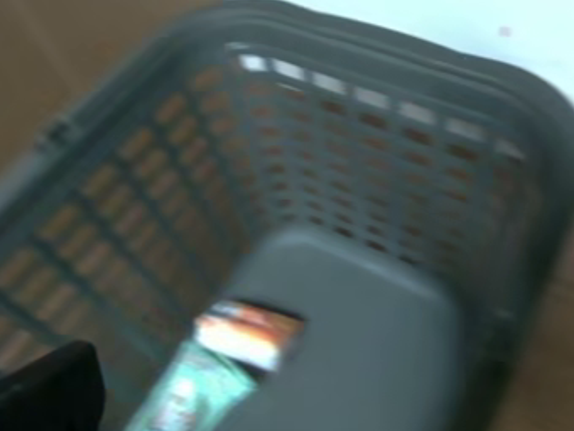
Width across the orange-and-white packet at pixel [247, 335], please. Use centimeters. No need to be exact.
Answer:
roughly 5 centimeters
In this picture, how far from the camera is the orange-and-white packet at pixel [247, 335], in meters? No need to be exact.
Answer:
Its depth is about 0.45 meters.
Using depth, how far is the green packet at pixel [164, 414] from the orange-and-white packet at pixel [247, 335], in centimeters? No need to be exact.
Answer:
approx 9 centimeters
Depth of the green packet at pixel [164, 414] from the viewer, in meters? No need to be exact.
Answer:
The camera is 0.43 meters from the green packet at pixel [164, 414].
